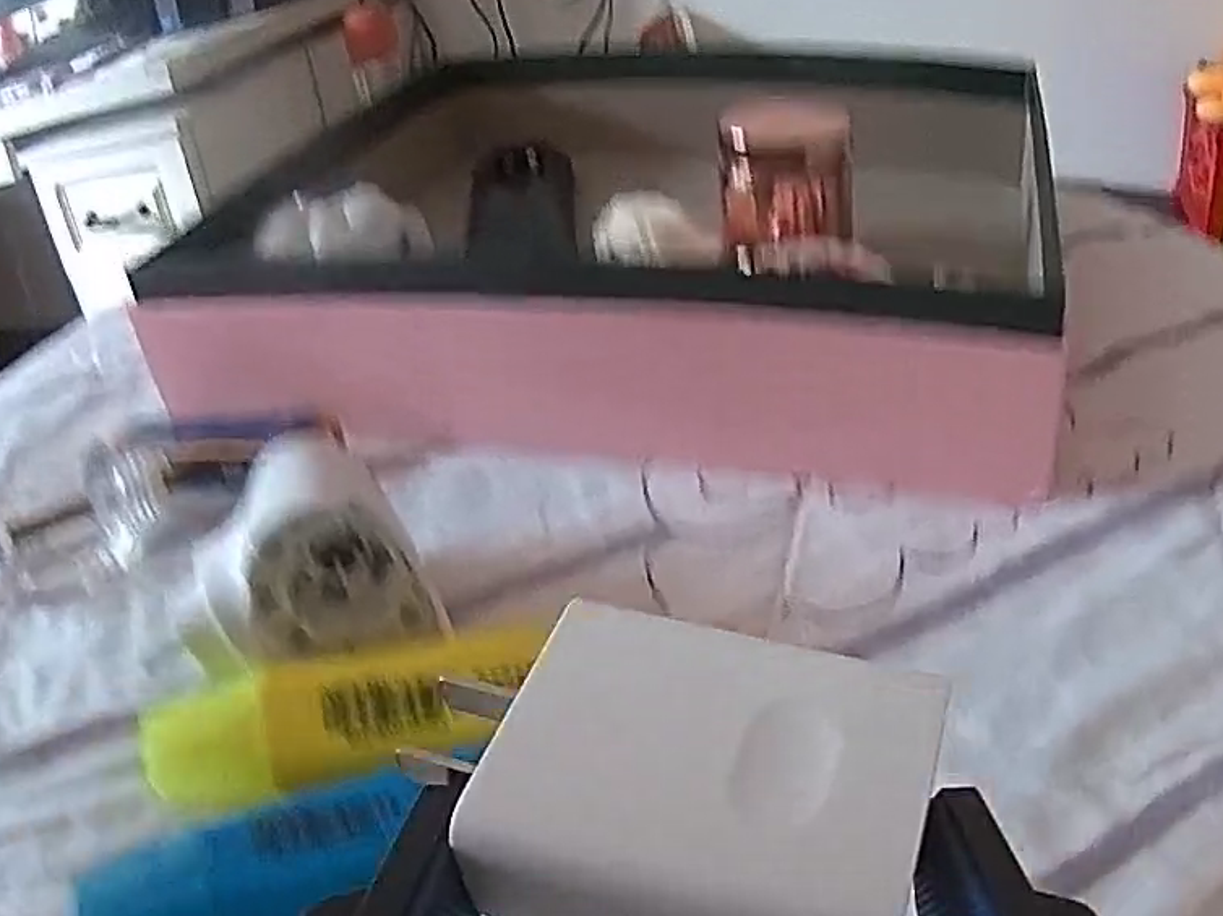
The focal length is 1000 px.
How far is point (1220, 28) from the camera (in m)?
1.04
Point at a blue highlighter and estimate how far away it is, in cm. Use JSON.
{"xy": [244, 876], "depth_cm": 15.8}
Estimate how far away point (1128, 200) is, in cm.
116.6
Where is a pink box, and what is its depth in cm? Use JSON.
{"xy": [600, 376], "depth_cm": 25.2}
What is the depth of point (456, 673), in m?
0.19
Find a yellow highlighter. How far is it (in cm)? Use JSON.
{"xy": [321, 723], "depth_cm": 18.6}
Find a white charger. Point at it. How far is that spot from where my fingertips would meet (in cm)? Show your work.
Where the fingertips would meet: at (701, 836), depth ≈ 12.9 cm
White charger: at (714, 803), depth ≈ 10.4 cm
Ahead = object depth - fingertip depth = 10.4 - 12.9 = -2.5 cm
Right of the fingertips ≈ 0.1 cm
Down from the fingertips ≈ -1.1 cm
Straight-line distance = sqrt(ahead^2 + right^2 + down^2) = sqrt((-2.5)^2 + 0.1^2 + (-1.1)^2) = 2.7 cm
